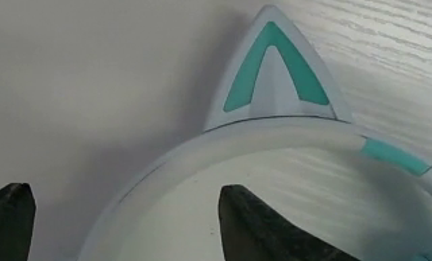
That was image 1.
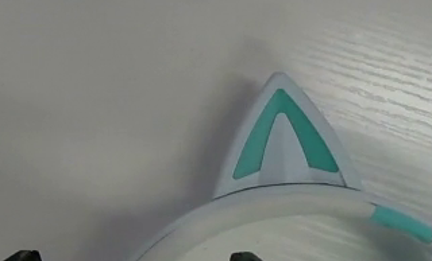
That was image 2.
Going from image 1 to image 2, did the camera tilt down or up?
Up.
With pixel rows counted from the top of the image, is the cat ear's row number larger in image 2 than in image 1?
Yes.
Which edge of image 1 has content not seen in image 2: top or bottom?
Bottom.
